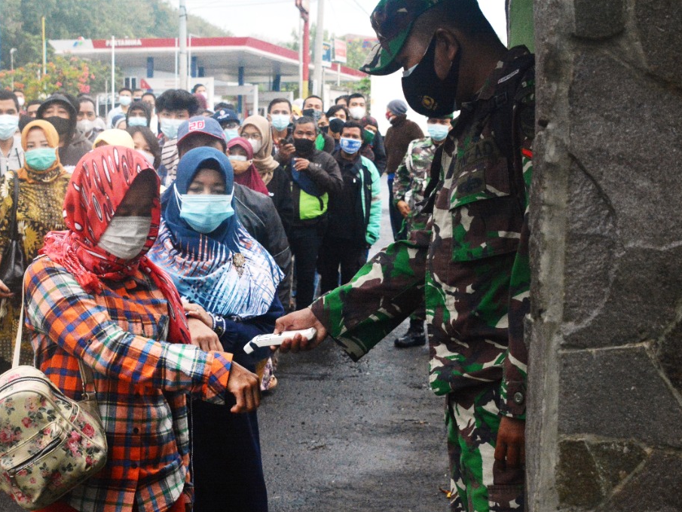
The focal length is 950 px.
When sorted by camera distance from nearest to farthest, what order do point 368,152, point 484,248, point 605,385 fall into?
point 605,385 < point 484,248 < point 368,152

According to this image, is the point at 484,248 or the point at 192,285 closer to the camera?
the point at 484,248

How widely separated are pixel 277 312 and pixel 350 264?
5156 mm

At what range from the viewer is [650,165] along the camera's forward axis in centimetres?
170

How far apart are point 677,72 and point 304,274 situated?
6.81 metres

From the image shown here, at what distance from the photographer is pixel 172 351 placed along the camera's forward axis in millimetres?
2517

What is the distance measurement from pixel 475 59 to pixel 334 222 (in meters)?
6.12

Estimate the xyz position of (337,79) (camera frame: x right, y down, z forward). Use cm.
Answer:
(-19, -1058, 5679)

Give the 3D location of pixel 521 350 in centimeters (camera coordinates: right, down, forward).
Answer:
(41, 22, 218)

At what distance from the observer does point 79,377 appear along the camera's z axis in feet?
8.71

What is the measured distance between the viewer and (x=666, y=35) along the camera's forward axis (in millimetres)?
1688

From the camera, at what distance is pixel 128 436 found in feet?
8.74

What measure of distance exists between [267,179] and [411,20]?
18.2ft

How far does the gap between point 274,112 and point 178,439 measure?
8.22 m

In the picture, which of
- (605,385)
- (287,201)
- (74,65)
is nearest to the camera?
(605,385)

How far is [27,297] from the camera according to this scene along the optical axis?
2.66 m

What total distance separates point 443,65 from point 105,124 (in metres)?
13.9

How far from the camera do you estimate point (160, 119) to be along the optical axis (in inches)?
327

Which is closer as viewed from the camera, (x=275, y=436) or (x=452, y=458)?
(x=452, y=458)

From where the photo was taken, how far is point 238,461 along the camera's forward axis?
3431 mm

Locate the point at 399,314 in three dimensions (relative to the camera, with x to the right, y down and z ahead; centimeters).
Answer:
(18, 18, 289)

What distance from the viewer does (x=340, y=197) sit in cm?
864
